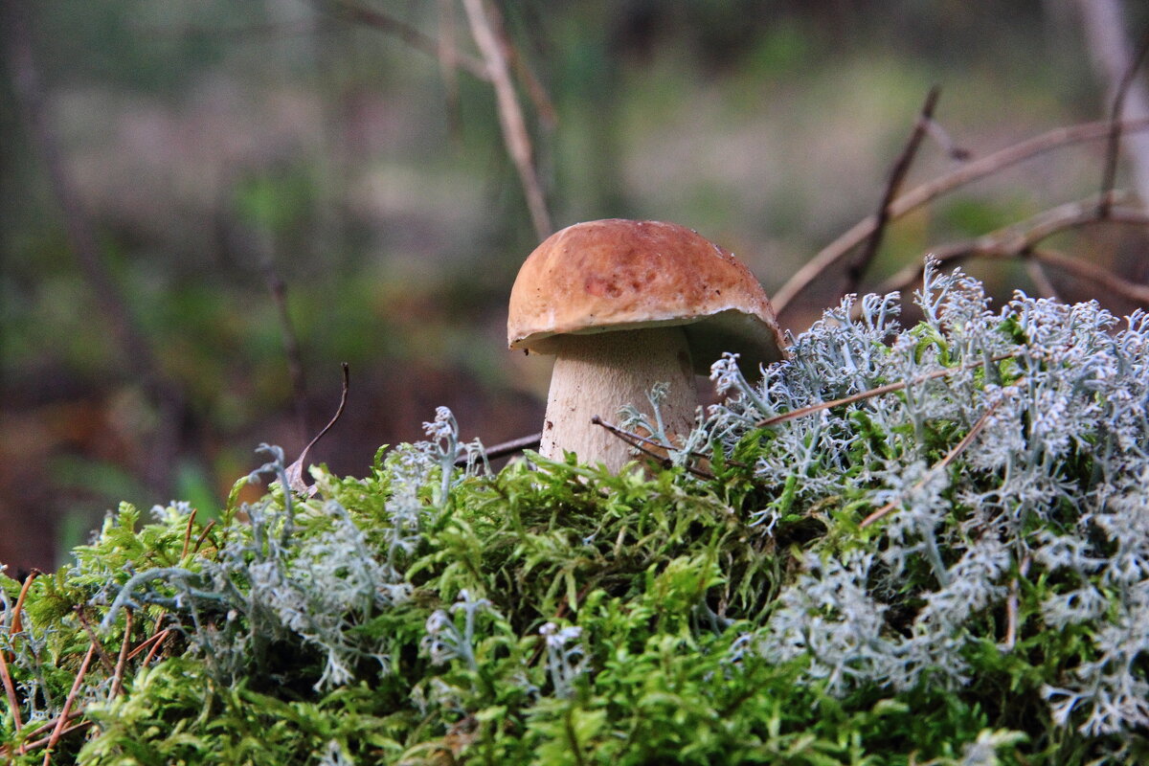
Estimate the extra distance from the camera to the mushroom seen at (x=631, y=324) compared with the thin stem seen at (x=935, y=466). About 2.1 inches
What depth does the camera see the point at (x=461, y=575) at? About 8.5 inches
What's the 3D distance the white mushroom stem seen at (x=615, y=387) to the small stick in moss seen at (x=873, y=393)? About 3.1 inches
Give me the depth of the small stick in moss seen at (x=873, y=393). About 9.2 inches
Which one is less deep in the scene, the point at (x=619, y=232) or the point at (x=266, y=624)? The point at (x=266, y=624)
